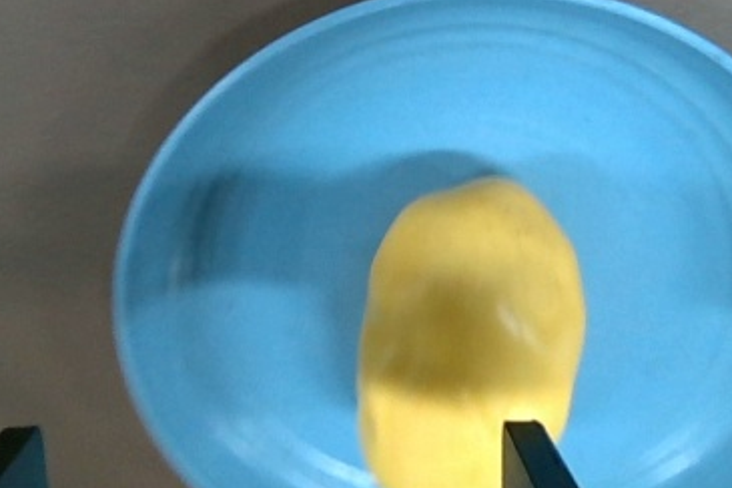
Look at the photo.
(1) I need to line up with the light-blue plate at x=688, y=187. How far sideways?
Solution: right by 4.3 inches
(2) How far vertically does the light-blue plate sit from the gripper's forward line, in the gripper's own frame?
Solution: up by 1.8 inches
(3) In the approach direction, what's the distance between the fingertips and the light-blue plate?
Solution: 1.9 inches
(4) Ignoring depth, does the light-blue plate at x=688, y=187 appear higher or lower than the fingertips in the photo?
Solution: higher
